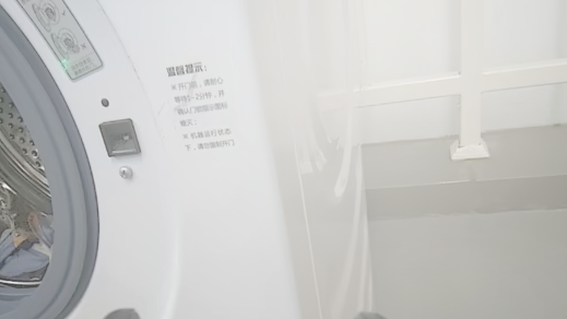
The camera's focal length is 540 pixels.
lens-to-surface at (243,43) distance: 265 millimetres
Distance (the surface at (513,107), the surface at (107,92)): 998 millimetres
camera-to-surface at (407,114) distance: 1132 millimetres
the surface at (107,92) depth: 307 millimetres
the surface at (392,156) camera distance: 1151 millimetres
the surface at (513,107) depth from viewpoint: 1131 millimetres
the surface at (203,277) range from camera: 321 millimetres
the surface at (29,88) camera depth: 312 millimetres
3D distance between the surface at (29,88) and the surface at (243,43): 140 millimetres
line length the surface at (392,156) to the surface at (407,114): 89 millimetres
